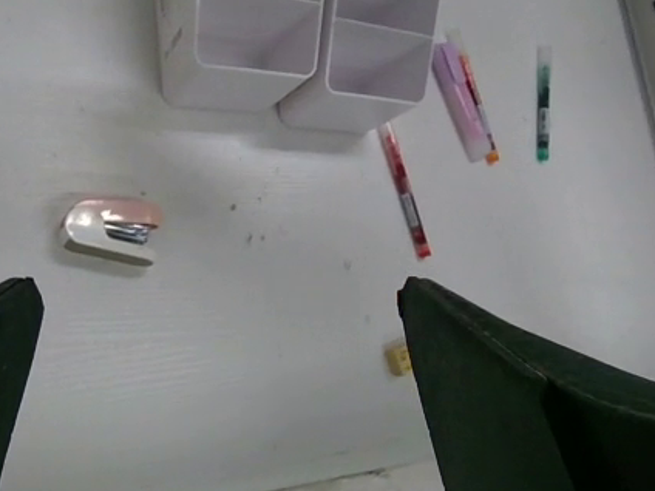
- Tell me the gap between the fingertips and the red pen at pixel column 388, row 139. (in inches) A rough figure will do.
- Approximately 17 in.
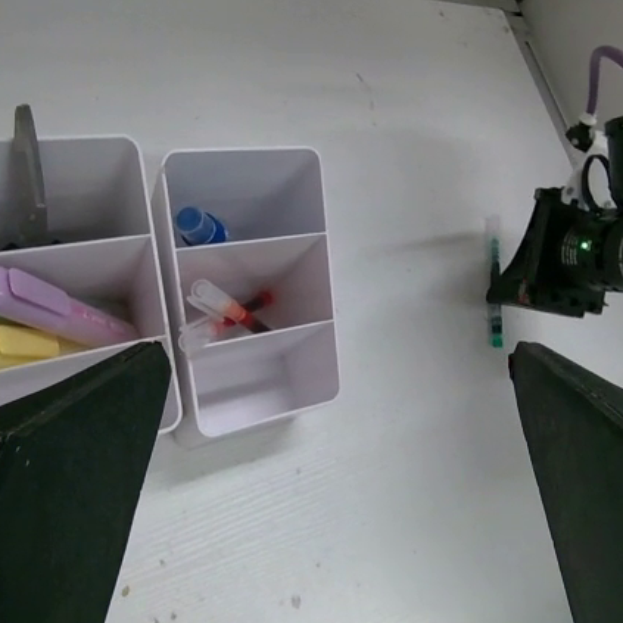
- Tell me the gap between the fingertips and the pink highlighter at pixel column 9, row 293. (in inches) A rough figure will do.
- Approximately 8 in.
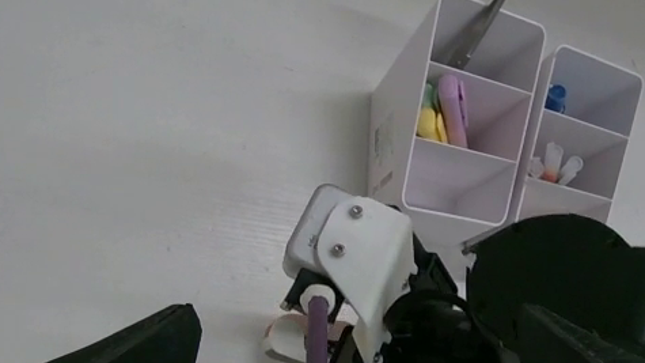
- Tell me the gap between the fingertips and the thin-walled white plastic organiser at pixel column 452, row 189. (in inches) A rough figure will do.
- Approximately 13 in.
